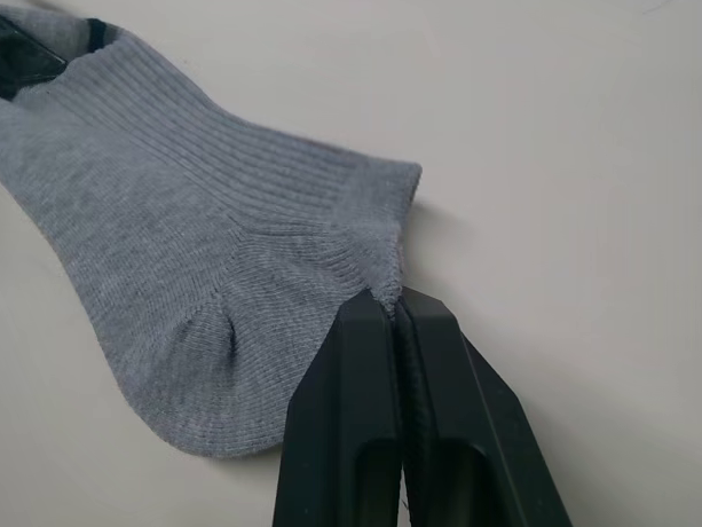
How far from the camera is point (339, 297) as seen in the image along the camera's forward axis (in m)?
0.103

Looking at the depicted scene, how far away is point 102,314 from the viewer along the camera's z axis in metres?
0.114

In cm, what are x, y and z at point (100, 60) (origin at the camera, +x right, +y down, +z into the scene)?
(-9.3, -7.5, 16.3)

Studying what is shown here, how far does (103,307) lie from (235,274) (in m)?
0.036

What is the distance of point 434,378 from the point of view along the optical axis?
0.064m

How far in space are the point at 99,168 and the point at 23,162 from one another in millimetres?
29

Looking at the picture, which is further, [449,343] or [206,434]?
[206,434]

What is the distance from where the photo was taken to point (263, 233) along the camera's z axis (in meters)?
0.118

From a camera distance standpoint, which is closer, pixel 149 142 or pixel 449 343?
pixel 449 343

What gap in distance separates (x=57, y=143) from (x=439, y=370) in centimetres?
15.3

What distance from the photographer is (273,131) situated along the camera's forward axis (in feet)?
0.433

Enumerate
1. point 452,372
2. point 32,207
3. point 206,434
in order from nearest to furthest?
point 452,372 → point 206,434 → point 32,207

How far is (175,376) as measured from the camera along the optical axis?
0.103 meters

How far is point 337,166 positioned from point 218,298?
0.151ft

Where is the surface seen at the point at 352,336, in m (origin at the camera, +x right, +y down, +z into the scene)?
(0.000, 0.011, 0.070)

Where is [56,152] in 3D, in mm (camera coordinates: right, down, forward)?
(-99, -37, 148)

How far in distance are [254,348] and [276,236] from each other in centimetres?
3.0

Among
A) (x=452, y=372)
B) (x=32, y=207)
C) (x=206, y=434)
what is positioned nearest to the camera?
(x=452, y=372)

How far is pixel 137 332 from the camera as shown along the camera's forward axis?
0.110 meters

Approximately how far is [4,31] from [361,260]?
0.566 ft

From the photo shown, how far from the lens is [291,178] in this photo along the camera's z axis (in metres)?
0.124

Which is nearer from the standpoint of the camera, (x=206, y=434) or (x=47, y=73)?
(x=206, y=434)

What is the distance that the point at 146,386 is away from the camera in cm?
10.2
